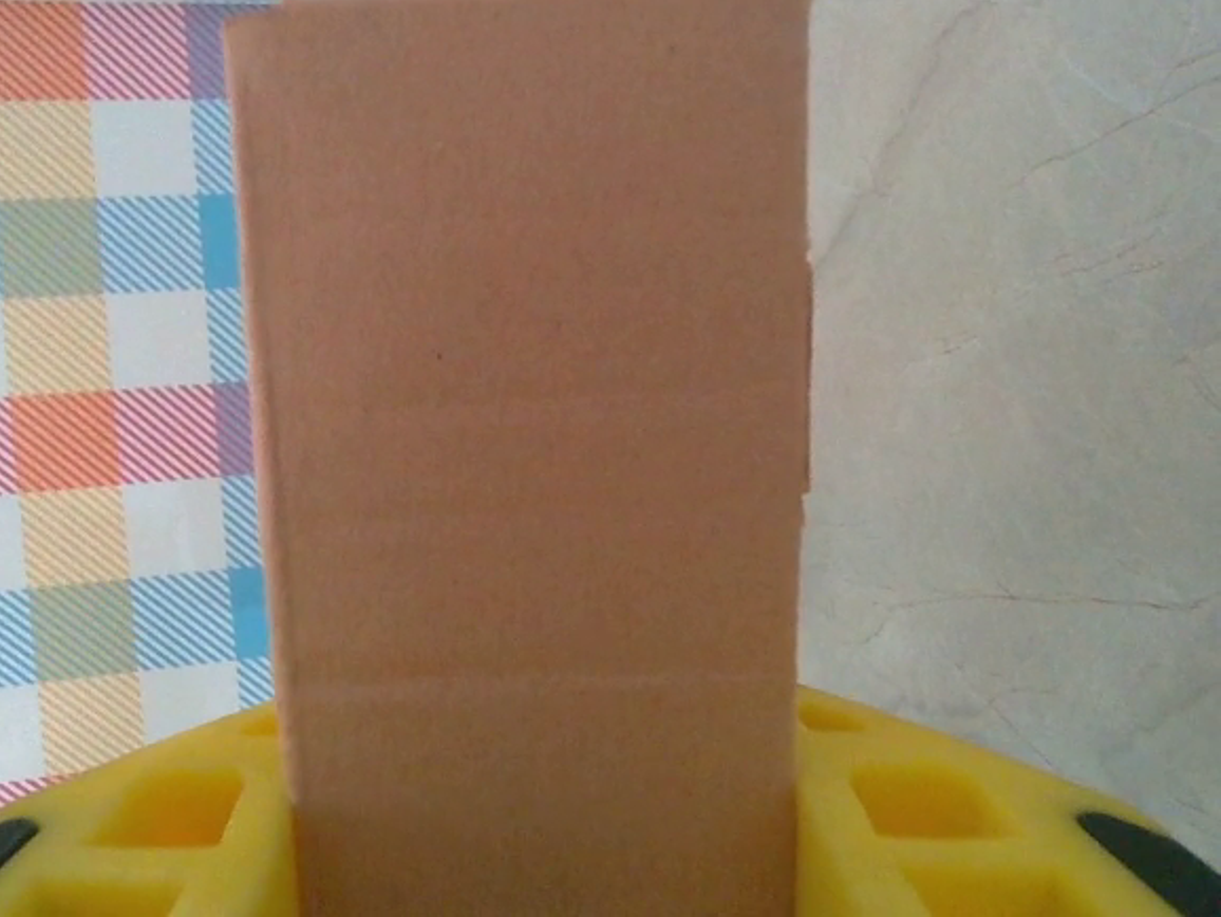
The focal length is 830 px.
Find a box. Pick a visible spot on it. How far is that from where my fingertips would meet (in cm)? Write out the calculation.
Where the fingertips would meet: pixel (548, 725), depth ≈ 9.3 cm
Box: pixel (524, 389), depth ≈ 6.2 cm
Forward = object depth - fingertip depth = 6.2 - 9.3 = -3.1 cm
Right of the fingertips ≈ -0.2 cm
Down from the fingertips ≈ -3.7 cm
Straight-line distance = sqrt(forward^2 + right^2 + down^2) = sqrt((-3.1)^2 + (-0.2)^2 + (-3.7)^2) = 4.8 cm
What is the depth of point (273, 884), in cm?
6.4
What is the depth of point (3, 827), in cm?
6.4
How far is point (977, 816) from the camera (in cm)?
6.9
